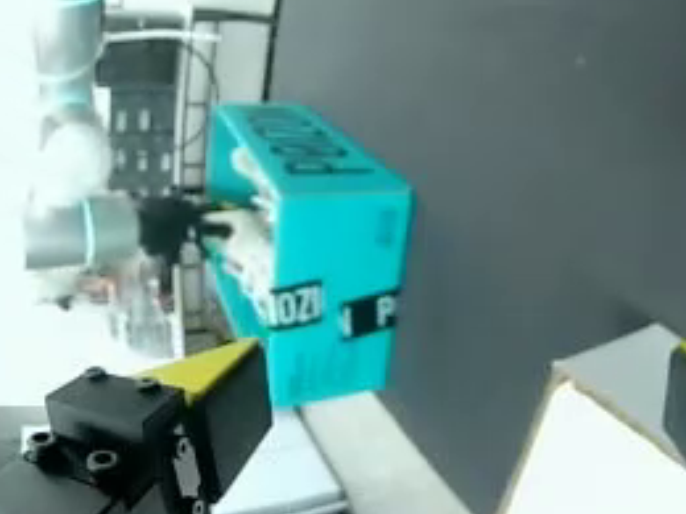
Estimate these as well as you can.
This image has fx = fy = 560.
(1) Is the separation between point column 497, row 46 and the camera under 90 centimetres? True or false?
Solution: True.
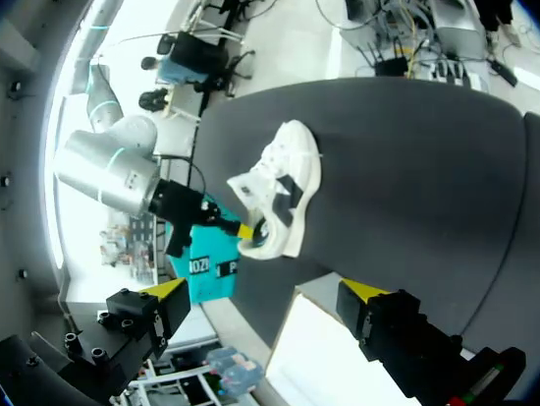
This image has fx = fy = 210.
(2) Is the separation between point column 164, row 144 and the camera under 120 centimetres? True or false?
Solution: False.
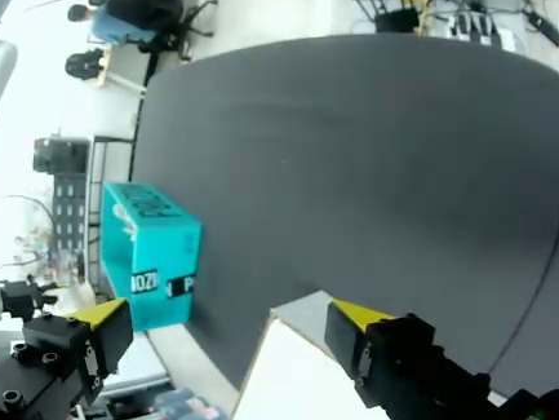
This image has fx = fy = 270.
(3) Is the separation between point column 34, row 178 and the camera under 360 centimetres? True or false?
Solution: True.
